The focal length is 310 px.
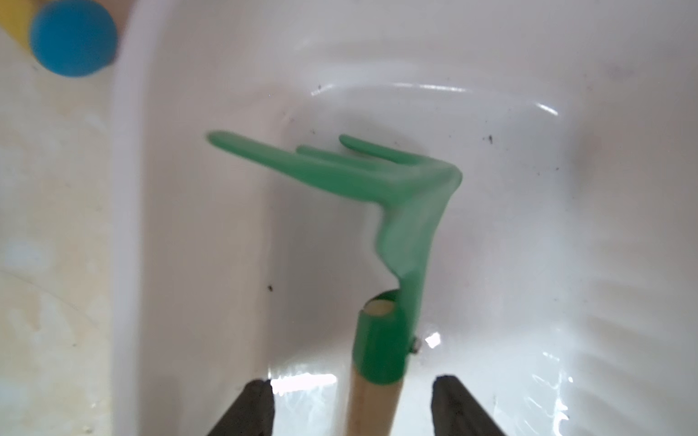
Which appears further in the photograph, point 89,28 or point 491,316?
point 491,316

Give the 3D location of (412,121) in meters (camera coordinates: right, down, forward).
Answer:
(0.024, -0.034, 0.118)

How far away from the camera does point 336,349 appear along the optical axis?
0.12m

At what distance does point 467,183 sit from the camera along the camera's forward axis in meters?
0.12

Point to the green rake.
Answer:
(406, 206)

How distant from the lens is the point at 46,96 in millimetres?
116

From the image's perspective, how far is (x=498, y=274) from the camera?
125 millimetres

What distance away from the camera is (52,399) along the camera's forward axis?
0.396ft

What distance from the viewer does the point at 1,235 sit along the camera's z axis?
117 mm

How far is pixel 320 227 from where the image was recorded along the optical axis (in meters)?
0.12

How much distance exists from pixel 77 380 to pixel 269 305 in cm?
8.3

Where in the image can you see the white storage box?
(193, 196)

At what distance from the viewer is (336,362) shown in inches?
4.91

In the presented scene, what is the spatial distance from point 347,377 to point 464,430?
6.0 cm

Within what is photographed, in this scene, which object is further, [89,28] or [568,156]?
[568,156]

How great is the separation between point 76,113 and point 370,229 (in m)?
0.12

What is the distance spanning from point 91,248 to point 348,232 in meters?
0.10

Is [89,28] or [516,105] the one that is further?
[516,105]

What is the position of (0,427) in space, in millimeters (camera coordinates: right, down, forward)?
(-140, 78, 119)
